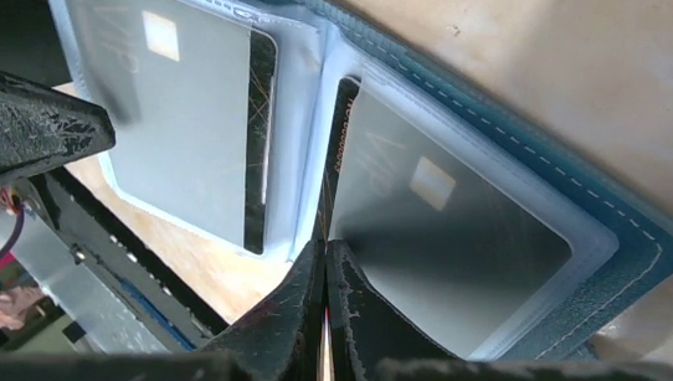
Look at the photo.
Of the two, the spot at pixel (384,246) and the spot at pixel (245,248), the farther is the spot at pixel (245,248).
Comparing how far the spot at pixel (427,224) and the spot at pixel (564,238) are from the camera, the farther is the spot at pixel (427,224).
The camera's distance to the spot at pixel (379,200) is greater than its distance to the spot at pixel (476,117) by 2.3 centimeters.
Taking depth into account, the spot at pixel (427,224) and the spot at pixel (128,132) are 9.6 centimeters apart.
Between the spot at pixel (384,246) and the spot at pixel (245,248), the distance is 6.6 centimeters.
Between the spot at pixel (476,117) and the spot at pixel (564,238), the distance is 2.6 centimeters.
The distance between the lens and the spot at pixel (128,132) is 16.0 centimeters.
